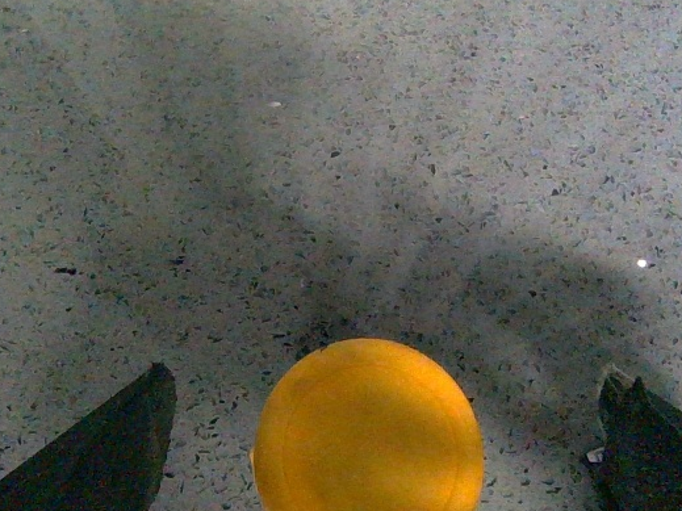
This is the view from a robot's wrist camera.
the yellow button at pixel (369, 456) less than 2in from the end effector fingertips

yes

